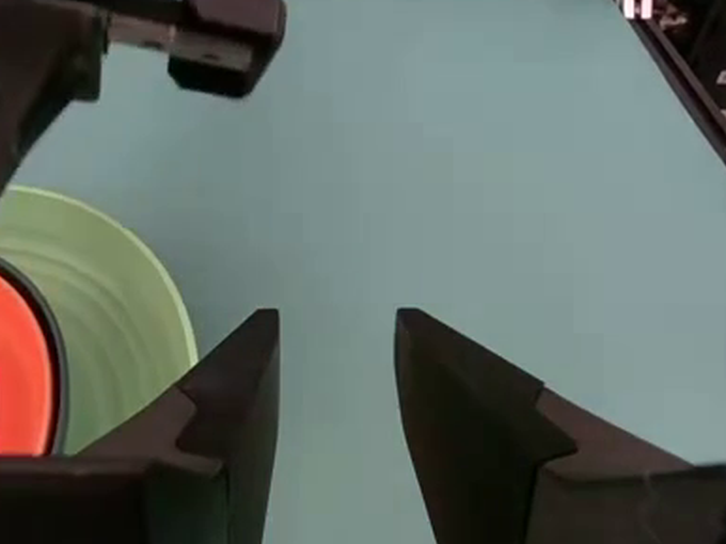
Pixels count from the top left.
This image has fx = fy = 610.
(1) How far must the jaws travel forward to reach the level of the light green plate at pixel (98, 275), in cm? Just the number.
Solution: 14.3
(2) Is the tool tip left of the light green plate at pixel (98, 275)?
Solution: No
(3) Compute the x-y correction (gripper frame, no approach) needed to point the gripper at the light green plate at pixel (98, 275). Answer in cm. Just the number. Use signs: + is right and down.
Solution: (-8.8, 5.4)
